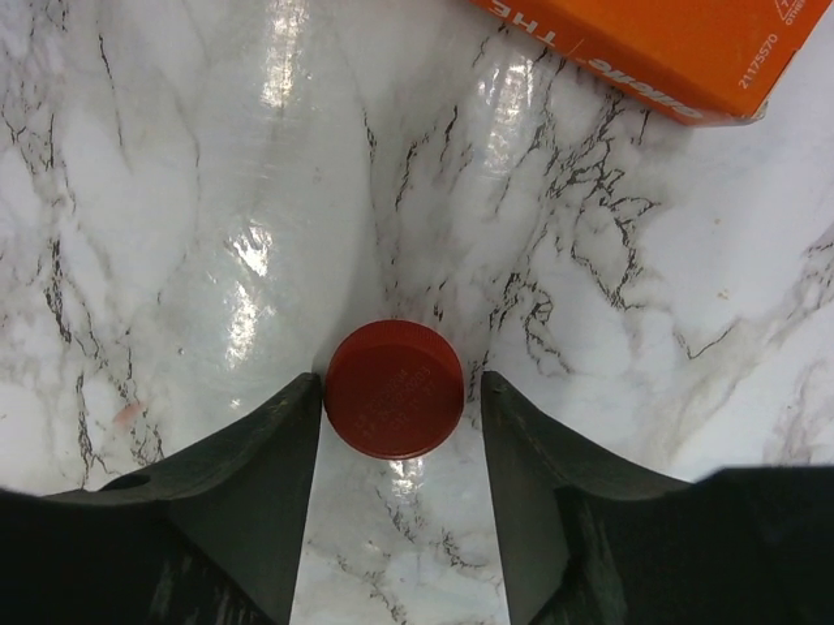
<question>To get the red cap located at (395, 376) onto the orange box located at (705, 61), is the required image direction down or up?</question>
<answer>Up.</answer>
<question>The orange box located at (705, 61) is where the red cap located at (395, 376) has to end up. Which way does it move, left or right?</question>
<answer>Right.</answer>
